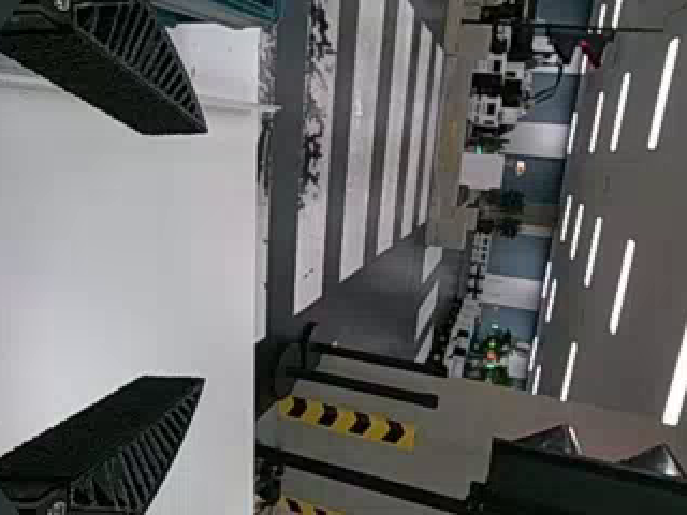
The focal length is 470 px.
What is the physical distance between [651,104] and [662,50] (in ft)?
2.160

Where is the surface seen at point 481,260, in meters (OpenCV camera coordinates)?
(4.486, 0.100, 14.790)

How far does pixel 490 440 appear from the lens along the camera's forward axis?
8.183ft

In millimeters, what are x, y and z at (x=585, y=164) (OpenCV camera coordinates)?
(5527, -2141, 10272)

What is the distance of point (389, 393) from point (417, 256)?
3.920 metres

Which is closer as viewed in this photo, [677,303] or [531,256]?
[677,303]

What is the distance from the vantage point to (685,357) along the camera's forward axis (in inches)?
141.48

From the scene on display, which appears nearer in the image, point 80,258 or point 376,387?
point 80,258

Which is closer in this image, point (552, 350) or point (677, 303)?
point (677, 303)

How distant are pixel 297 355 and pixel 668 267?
3836 mm

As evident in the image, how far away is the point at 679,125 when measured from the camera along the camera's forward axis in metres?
4.638

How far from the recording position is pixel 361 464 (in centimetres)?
261.9

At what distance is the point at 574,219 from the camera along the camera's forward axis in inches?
414.78

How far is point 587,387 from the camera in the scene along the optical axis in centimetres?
678.5

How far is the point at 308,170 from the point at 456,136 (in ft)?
16.836

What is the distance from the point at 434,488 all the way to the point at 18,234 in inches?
100.60

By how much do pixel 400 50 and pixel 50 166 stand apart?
4.039 metres

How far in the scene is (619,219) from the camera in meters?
6.479

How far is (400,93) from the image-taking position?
417.2cm

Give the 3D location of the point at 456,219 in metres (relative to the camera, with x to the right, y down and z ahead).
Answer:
(1.834, -0.611, 7.444)

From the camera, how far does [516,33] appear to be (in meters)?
8.593

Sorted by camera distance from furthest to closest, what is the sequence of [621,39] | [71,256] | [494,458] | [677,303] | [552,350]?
1. [552,350]
2. [621,39]
3. [677,303]
4. [494,458]
5. [71,256]

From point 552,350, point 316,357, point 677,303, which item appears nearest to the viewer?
point 316,357
